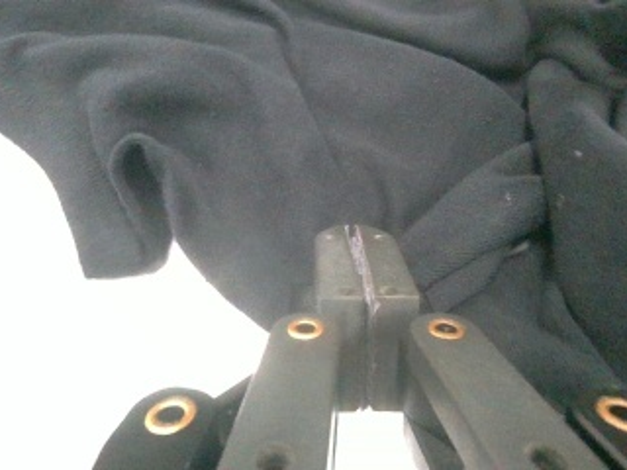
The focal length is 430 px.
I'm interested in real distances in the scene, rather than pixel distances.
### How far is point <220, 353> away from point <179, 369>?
Roughly 0.6in.

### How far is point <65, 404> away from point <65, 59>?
Roughly 4.3in.

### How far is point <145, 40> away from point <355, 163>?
Roughly 3.4in.

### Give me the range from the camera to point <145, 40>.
I'd say 5.9in.

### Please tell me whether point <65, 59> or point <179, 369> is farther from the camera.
It would be point <65, 59>.

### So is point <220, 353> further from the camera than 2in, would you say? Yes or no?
Yes

